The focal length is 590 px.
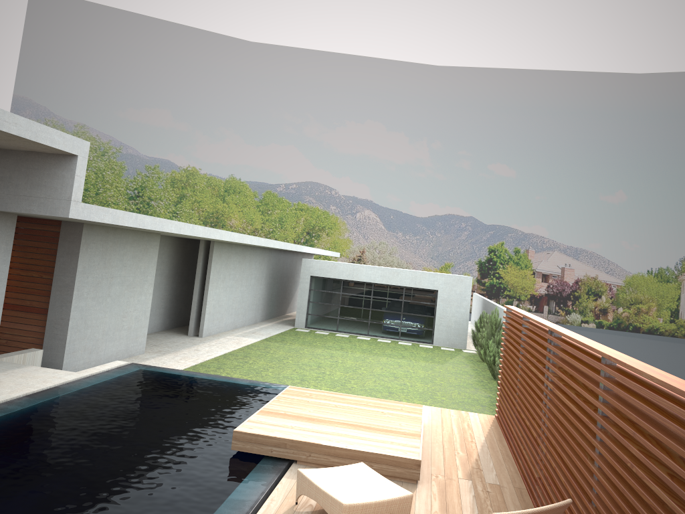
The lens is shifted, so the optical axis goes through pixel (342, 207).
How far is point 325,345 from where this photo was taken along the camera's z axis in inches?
775

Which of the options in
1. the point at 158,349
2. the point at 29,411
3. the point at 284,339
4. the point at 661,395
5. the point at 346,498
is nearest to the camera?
the point at 661,395

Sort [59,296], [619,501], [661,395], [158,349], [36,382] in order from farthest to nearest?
1. [158,349]
2. [59,296]
3. [36,382]
4. [619,501]
5. [661,395]

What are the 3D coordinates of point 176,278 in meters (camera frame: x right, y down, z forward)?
(-5.45, 2.32, 19.37)

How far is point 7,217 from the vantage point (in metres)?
9.44

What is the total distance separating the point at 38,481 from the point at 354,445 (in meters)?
2.99

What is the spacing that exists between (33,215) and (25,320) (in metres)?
2.97

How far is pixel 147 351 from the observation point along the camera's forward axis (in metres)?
14.9

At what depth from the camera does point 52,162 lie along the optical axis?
8.70m

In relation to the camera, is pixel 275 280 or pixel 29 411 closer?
pixel 29 411

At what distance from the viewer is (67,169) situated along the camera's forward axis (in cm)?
865

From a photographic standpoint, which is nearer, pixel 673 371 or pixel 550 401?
pixel 550 401

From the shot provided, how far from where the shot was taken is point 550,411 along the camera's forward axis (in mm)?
5538

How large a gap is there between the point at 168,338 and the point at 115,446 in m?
11.5

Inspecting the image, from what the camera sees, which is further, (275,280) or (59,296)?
(275,280)

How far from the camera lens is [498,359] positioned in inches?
583

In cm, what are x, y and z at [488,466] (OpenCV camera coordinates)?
(168, 298, 678)

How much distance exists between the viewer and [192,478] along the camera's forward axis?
5.51m

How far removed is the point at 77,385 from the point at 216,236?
20.5ft

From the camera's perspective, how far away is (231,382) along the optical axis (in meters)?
9.68

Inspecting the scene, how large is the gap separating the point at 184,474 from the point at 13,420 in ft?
7.91

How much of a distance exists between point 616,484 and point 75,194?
7.80 meters

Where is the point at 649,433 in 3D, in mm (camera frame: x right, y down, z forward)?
(1700, 1249, 3269)
